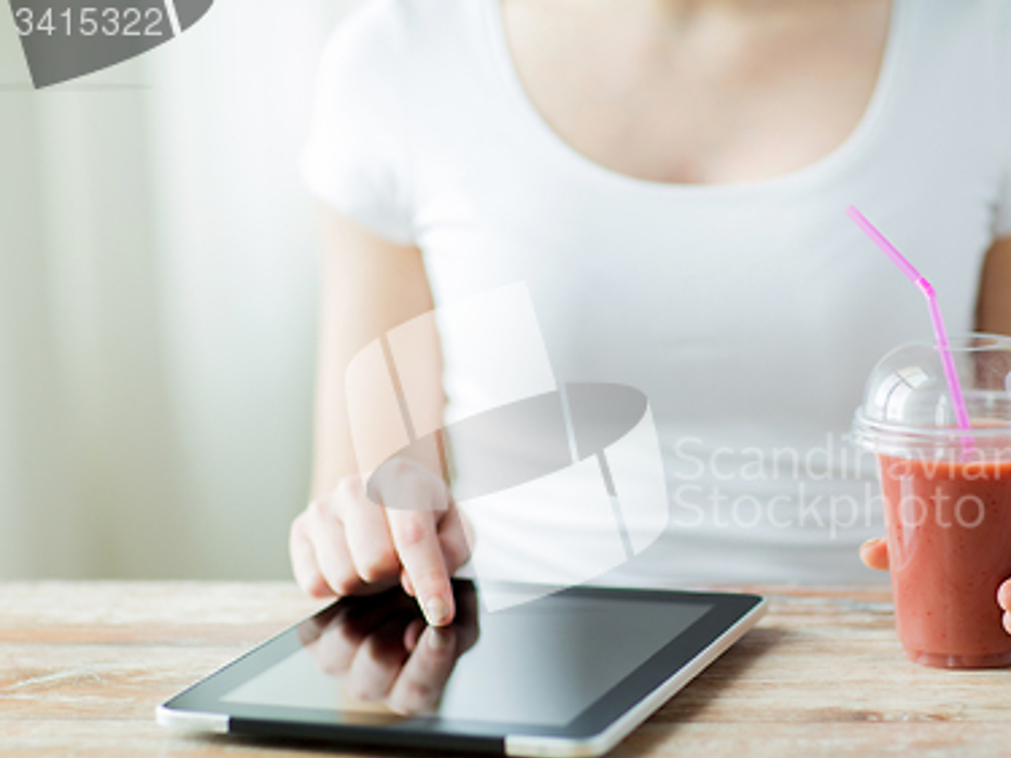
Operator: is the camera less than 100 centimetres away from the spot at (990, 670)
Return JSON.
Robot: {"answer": true}
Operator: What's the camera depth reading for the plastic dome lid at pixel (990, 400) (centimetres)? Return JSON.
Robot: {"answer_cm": 79.6}
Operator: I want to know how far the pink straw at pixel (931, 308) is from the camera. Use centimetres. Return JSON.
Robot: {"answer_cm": 80.5}
